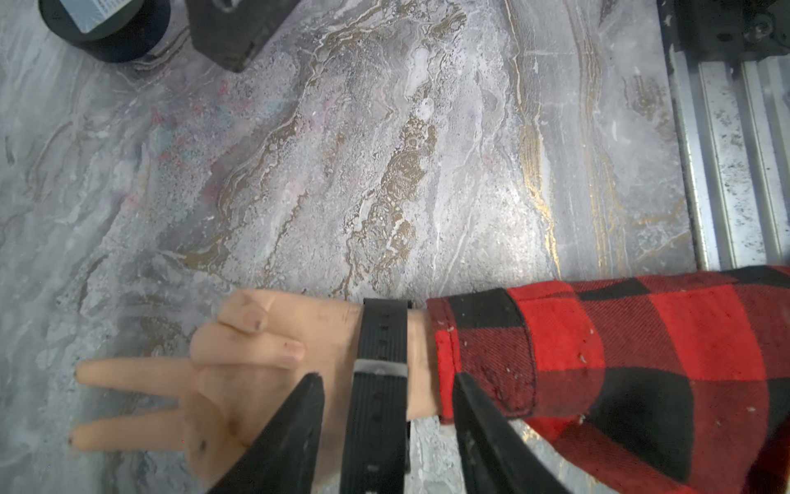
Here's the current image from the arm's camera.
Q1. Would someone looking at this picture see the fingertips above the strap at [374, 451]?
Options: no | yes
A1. yes

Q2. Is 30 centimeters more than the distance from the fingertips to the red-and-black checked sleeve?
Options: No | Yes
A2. Yes

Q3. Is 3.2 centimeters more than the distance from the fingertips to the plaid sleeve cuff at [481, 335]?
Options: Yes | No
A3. No

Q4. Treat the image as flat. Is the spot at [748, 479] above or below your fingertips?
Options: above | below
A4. below

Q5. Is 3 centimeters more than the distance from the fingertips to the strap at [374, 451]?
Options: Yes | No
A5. Yes

